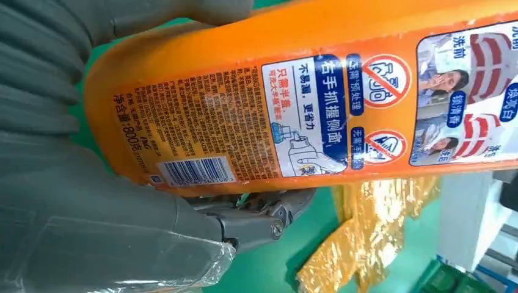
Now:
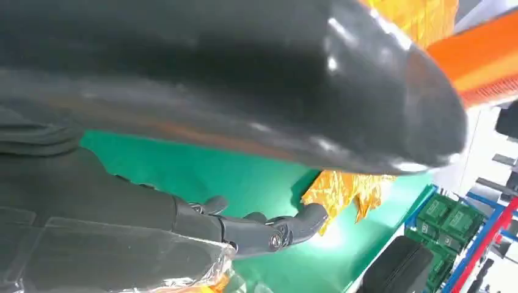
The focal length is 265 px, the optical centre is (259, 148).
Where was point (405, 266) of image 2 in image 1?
out of view
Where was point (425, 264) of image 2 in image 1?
out of view
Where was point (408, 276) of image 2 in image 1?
out of view
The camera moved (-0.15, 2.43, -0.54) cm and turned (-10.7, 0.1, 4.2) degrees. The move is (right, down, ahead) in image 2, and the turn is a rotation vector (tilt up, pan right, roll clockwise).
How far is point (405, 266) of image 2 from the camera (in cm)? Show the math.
Match in image 1: out of view, so can't triangulate
Depth ~ 72.4 cm
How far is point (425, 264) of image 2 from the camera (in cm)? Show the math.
Match in image 1: out of view, so can't triangulate
Depth ~ 72.7 cm
